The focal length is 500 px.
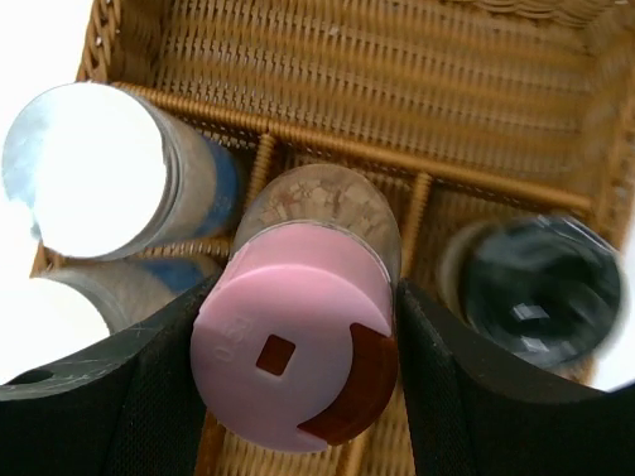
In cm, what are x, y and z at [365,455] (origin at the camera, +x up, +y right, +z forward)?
(-13.4, 3.0, 30.9)

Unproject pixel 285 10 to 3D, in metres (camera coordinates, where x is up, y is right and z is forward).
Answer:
(0.140, -0.019, 0.301)

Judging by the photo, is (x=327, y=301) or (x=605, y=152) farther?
(x=605, y=152)

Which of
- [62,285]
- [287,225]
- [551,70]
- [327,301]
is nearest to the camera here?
[327,301]

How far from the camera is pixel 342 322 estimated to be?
10.5cm

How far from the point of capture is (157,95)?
0.25 meters

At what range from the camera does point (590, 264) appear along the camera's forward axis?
0.611 feet

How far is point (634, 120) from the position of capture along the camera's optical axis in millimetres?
242

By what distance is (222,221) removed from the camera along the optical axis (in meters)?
0.25

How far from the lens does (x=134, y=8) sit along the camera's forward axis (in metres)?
0.27

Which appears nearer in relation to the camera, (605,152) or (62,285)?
(62,285)

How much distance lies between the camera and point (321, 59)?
0.30 m

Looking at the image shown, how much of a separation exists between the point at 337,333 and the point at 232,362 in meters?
0.02

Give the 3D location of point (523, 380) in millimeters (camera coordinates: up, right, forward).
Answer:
(-21, 31, 74)

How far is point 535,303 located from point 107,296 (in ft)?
0.52

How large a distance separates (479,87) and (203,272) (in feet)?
0.64

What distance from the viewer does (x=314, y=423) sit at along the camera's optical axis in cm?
11.3

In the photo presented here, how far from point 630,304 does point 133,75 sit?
0.33 meters

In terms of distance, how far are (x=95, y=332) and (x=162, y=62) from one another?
0.660 feet

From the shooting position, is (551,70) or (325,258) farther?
(551,70)

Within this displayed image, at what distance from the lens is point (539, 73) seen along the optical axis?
0.29 metres

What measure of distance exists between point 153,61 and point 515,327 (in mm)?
255

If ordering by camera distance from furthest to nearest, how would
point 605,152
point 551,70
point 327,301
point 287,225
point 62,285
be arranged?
point 551,70, point 605,152, point 62,285, point 287,225, point 327,301
